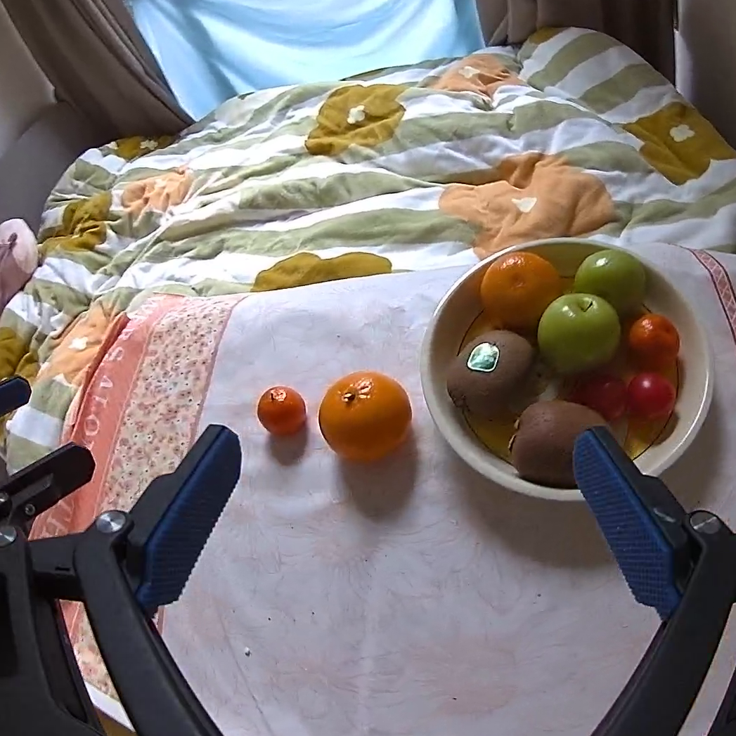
What's the actual width across the orange located at [366, 410]? Answer in inches. Number only.
Answer:
2.3
When you look at this picture and think about how far things are from the camera, which would you say is nearer, the bowl or the orange located at [366, 410]?
Answer:
orange
